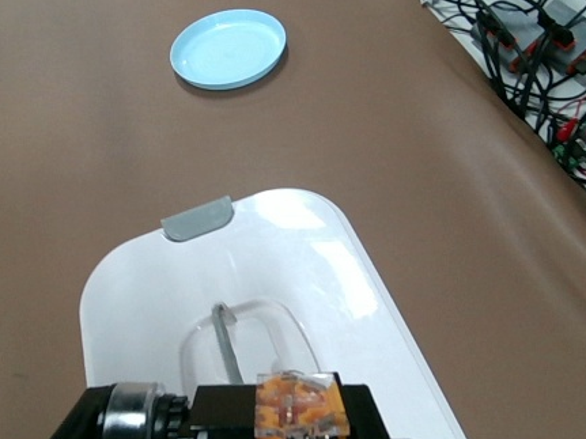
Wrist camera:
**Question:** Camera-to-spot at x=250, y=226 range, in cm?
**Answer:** approximately 45.0 cm

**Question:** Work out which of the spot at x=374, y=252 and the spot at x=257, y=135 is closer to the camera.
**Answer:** the spot at x=374, y=252

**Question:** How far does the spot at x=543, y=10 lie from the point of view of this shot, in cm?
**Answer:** approximately 74.6 cm

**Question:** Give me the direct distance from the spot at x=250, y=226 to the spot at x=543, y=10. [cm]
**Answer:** approximately 56.9 cm

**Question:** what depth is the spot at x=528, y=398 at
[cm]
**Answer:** approximately 49.8 cm

